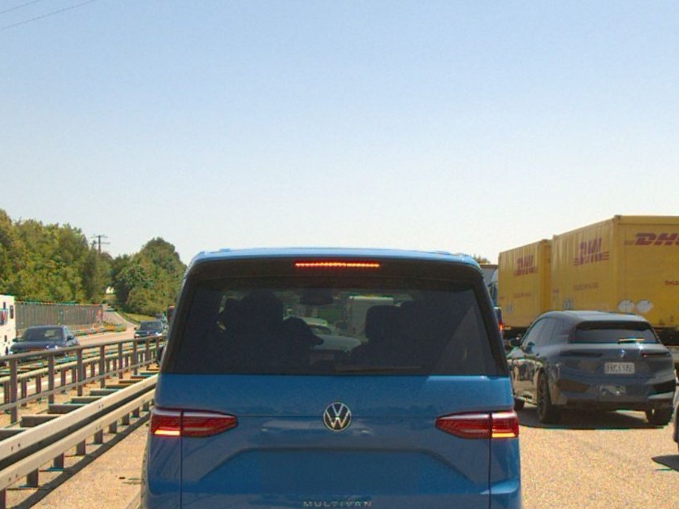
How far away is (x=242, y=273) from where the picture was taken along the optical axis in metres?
6.16

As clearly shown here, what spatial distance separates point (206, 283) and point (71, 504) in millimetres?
4932

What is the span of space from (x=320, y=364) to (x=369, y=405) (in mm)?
363

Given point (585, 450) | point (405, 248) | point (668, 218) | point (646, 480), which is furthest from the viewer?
point (668, 218)

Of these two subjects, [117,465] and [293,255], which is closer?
[293,255]

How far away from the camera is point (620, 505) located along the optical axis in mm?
11246

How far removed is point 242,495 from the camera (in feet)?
19.8

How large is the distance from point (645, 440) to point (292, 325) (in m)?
12.0

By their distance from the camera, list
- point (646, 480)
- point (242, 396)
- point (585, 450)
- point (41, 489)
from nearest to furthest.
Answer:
point (242, 396)
point (41, 489)
point (646, 480)
point (585, 450)

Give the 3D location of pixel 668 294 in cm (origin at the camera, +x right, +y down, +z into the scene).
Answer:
(827, 95, 3305)

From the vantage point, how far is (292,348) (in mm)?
6110

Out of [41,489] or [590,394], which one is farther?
[590,394]

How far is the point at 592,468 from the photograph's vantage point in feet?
45.6

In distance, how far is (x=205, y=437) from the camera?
6075mm

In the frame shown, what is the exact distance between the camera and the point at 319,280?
20.0 ft

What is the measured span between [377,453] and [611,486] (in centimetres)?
688

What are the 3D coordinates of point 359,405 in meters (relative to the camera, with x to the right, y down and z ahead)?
(0.09, 0.66, 6.03)

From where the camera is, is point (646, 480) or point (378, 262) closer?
point (378, 262)

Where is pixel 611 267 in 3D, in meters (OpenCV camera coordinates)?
(6.84, 0.31, 33.07)

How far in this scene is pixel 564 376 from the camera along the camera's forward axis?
1964 centimetres

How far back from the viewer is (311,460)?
6.03 metres

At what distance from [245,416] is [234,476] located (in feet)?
0.94

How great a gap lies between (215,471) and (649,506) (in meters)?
6.18
